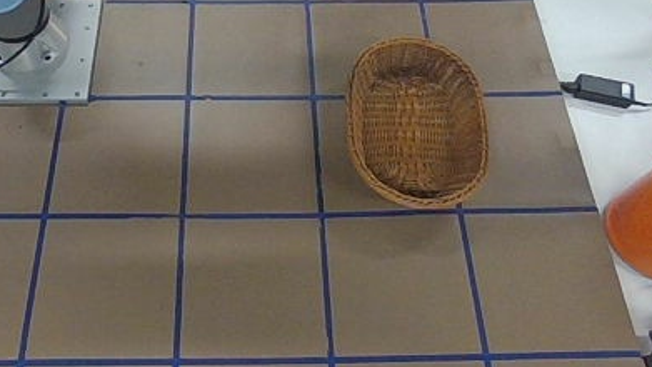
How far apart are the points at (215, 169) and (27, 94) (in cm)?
39.6
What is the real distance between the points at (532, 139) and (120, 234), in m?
0.762
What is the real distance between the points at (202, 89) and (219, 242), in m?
0.311
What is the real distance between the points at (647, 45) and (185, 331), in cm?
114.5
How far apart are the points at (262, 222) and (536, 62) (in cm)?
63.7
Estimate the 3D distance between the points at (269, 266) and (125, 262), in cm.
23.9
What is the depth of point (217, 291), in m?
1.001
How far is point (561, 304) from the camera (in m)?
0.983
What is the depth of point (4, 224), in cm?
105.8
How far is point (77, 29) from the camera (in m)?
1.251
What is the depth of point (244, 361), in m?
0.945
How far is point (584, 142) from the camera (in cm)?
121.6
